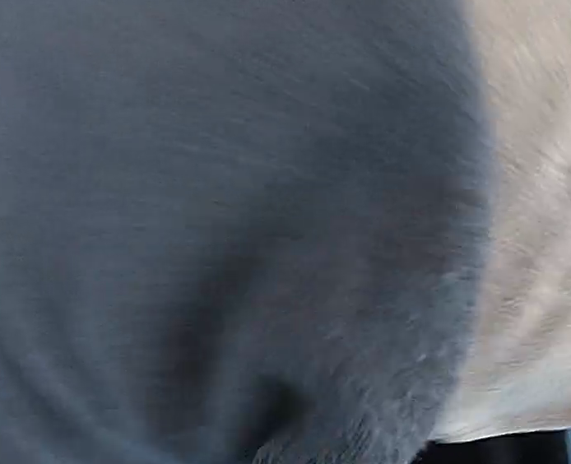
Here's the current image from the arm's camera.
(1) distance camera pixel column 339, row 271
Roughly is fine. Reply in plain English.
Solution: By my estimate, pixel column 339, row 271 is 4 in from the camera.
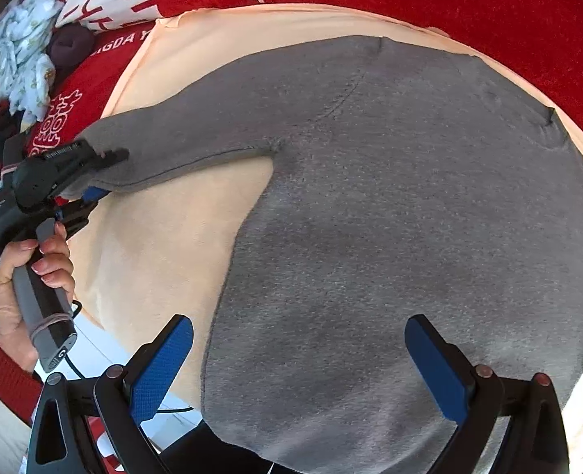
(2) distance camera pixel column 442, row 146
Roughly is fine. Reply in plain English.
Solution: By my estimate, pixel column 442, row 146 is 7 in from the camera.
